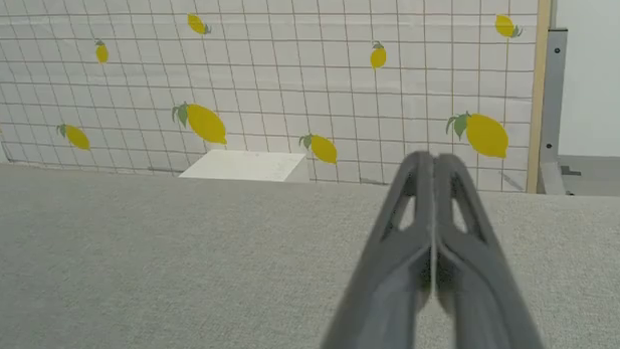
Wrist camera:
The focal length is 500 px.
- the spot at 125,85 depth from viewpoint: 116.4 cm
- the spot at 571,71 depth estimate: 98.4 cm
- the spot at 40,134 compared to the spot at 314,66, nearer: The spot at 314,66
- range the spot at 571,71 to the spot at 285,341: 94.0 cm
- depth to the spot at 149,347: 33.5 cm
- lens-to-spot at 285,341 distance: 31.8 cm
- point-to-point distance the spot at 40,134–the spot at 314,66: 73.7 cm
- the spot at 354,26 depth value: 91.2 cm
